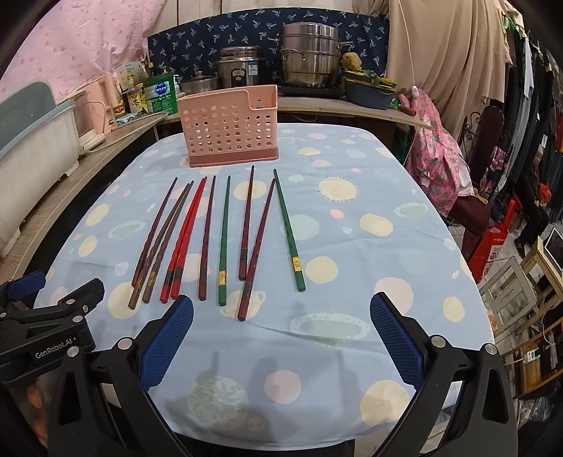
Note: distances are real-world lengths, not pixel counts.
From the spot at (386, 69), how far is the spot at (124, 258)?

They're about 1381 millimeters apart.

Please estimate how far the spot at (119, 245) lies from the spot at (178, 308).

Around 255 millimeters, point to point.

What's the length of the vector from the spot at (341, 356) to the spot at (303, 201)?

Straight line: 216 millimeters.

Work out how far the spot at (303, 201) is from the camera's viewpoint.

It's about 312 millimeters away.

Which is further off, the spot at (386, 69) or the spot at (124, 258)?

I'd go with the spot at (386, 69).

How far into the scene is the spot at (178, 308), counting from the camera?

93 millimeters, roughly.

From where the camera sits, does the spot at (341, 356) lie nearer than the spot at (119, 245)?

Yes

